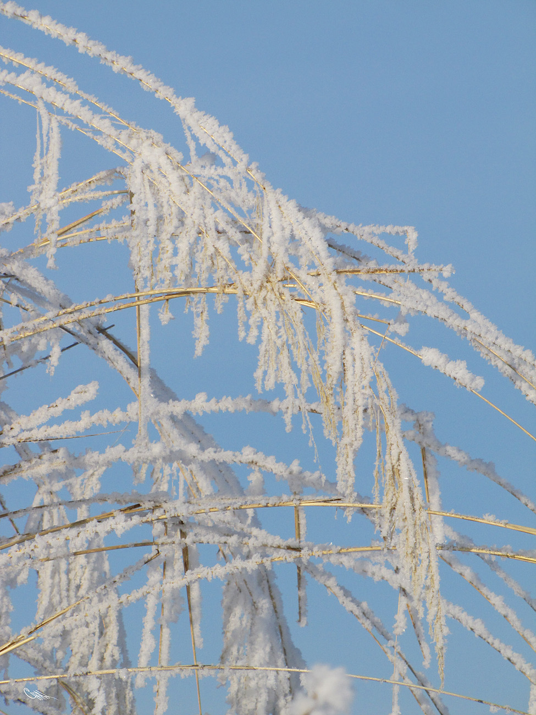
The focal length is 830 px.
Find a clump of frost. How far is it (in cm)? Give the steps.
Location: (452, 368)
Opposite edges: (421, 350), (482, 386)
Span in pixels = sqrt((482 - 421)^2 + (386 - 350)^2) = 71 px
Real span: about 4.3 cm
Depth = focal length * real span / span in pixels = 830 * 4.3 / 71 = 50.3 cm
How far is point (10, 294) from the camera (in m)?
0.645
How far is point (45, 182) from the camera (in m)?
0.580
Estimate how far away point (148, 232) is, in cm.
55.1
